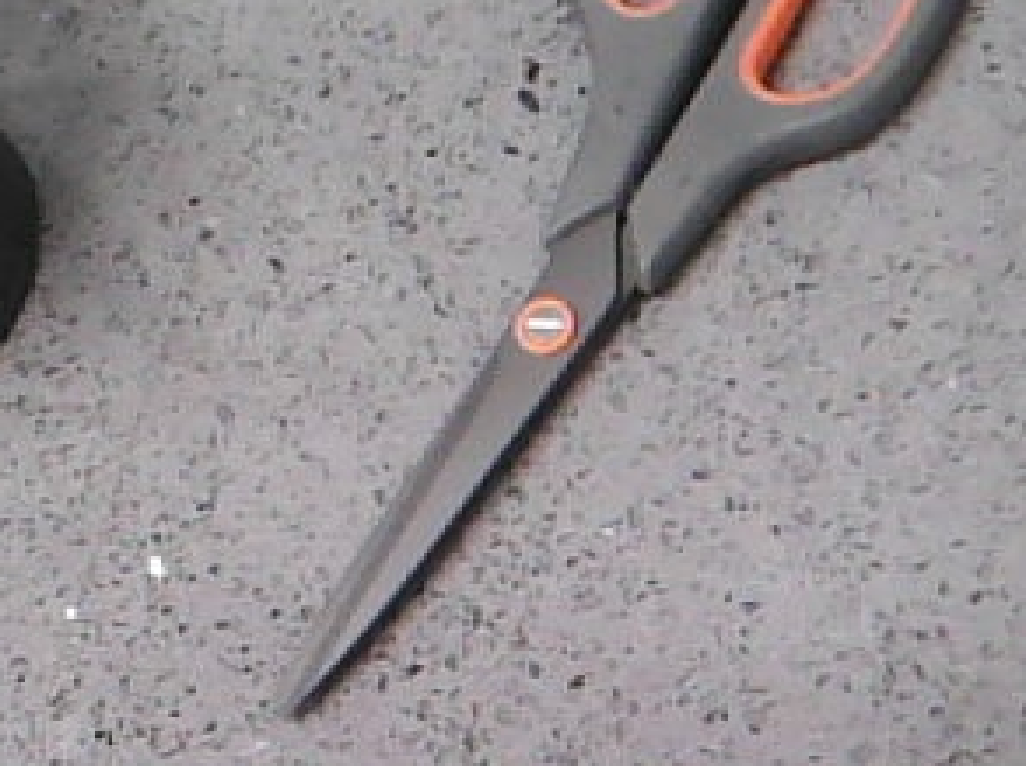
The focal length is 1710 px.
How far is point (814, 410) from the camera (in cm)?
28.4
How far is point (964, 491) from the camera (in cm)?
27.1
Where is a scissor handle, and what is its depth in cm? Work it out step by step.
Location: (747, 131)
Opposite edges: (739, 22), (901, 106)
Apparent size = sqrt((901 - 739)^2 + (106 - 22)^2) = 182 px
Physical size: about 3.3 cm
Depth = focal length * physical size / apparent size = 1710 * 3.3 / 182 = 31.0 cm
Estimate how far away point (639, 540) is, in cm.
28.4
